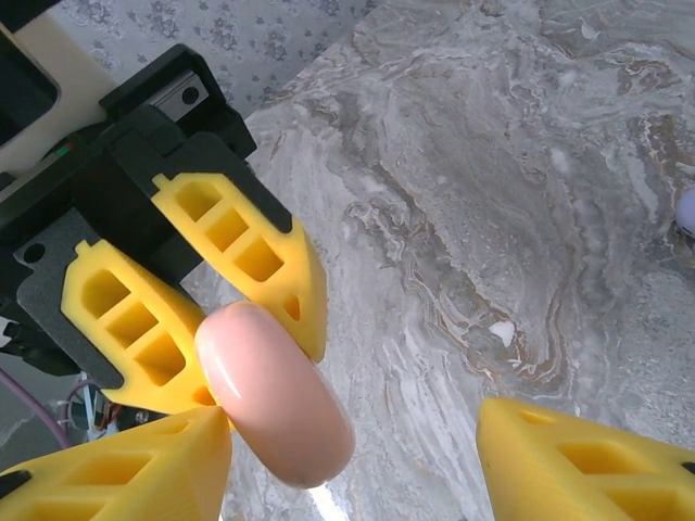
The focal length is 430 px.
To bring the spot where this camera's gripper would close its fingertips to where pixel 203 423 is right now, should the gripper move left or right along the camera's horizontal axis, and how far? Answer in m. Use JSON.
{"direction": "left", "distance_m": 0.029}

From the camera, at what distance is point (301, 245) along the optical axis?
11.7cm

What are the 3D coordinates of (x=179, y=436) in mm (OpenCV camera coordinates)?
(-30, 31, 75)

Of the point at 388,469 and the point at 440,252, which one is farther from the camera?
the point at 440,252

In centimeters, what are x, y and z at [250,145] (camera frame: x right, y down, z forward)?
(-3.8, -4.4, 16.2)

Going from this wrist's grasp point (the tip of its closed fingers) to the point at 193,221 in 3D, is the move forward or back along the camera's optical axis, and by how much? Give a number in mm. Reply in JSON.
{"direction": "forward", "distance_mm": 21}

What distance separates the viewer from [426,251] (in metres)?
0.416

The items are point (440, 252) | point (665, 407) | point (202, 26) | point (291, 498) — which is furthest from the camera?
point (202, 26)

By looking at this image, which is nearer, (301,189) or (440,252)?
(440,252)

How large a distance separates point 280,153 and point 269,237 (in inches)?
19.85

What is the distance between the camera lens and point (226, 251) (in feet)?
0.375

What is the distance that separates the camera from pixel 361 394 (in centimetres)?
37.3

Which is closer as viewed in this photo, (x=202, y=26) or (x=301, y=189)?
(x=301, y=189)

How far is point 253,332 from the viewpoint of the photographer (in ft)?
0.310

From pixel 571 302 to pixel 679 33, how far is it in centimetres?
30.8

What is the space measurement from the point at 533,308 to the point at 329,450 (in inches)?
11.69

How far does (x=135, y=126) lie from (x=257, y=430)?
3.61 inches

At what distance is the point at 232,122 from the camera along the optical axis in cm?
15.2

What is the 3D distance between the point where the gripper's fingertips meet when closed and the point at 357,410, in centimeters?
29.0

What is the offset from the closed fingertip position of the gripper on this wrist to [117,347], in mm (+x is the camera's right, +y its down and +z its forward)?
(-60, -13, 14)

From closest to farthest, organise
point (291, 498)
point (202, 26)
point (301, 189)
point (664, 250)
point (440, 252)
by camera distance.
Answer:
point (664, 250)
point (291, 498)
point (440, 252)
point (301, 189)
point (202, 26)

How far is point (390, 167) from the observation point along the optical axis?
492mm

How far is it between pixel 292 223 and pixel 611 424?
0.286 metres

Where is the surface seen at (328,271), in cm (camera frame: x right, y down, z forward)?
(-2.2, 1.2, 45.6)

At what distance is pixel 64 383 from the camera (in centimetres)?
55.6

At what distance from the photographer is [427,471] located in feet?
1.054

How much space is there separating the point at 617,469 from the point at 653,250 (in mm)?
328
